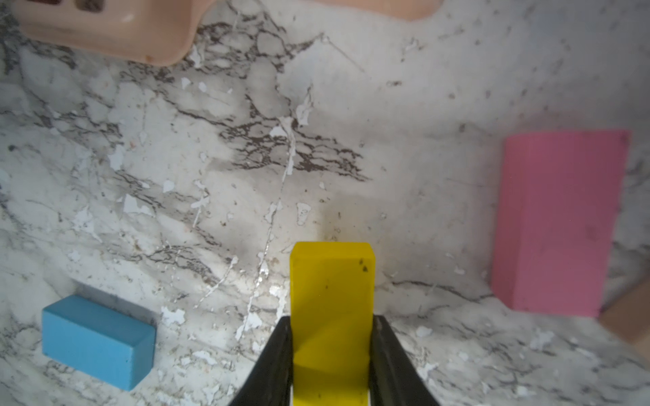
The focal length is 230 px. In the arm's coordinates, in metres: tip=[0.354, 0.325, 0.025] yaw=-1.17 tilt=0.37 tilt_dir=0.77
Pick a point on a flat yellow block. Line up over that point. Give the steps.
Flat yellow block: pixel (332, 298)
Going straight down, the gripper lands at: (327, 331)
Error right in the image: about 0.003 m
Error up in the image: about 0.020 m
Image right, in the arm's axes = (cos(yaw), sin(yaw)) = (cos(-1.17), sin(-1.17)) = (0.390, -0.921)
Image up, in the arm's axes = (-sin(yaw), cos(yaw)) = (0.921, 0.390)
Move = error right * image right + error up * image up = 0.003 * (0.390, -0.921) + 0.020 * (0.921, 0.390) = (0.020, 0.005) m
New position = tip + move = (0.354, 0.325) + (0.020, 0.005) = (0.374, 0.330) m
Distance to move = sqrt(0.020^2 + 0.005^2) = 0.021 m
Already lined up (within 0.02 m)? 0.021 >= 0.02, so no
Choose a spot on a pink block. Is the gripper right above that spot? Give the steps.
Pink block: pixel (555, 224)
Going straight down, the gripper lands at: (327, 331)
Error right in the image: about 0.079 m
Error up in the image: about 0.045 m
Image right, in the arm's axes = (cos(yaw), sin(yaw)) = (cos(-1.17), sin(-1.17)) = (0.390, -0.921)
Image up, in the arm's axes = (-sin(yaw), cos(yaw)) = (0.921, 0.390)
Move = error right * image right + error up * image up = 0.079 * (0.390, -0.921) + 0.045 * (0.921, 0.390) = (0.072, -0.055) m
New position = tip + move = (0.354, 0.325) + (0.072, -0.055) = (0.426, 0.270) m
Distance to move = sqrt(0.072^2 + (-0.055)^2) = 0.091 m
Lined up (within 0.02 m)? 0.091 >= 0.02, so no
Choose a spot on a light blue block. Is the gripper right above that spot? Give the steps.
Light blue block: pixel (97, 339)
Going straight down, the gripper lands at: (327, 331)
Error right in the image: about -0.123 m
Error up in the image: about -0.021 m
Image right, in the arm's axes = (cos(yaw), sin(yaw)) = (cos(-1.17), sin(-1.17)) = (0.390, -0.921)
Image up, in the arm's axes = (-sin(yaw), cos(yaw)) = (0.921, 0.390)
Move = error right * image right + error up * image up = -0.123 * (0.390, -0.921) + (-0.021) * (0.921, 0.390) = (-0.067, 0.105) m
New position = tip + move = (0.354, 0.325) + (-0.067, 0.105) = (0.287, 0.430) m
Distance to move = sqrt((-0.067)^2 + 0.105^2) = 0.125 m
Lined up (within 0.02 m)? 0.125 >= 0.02, so no
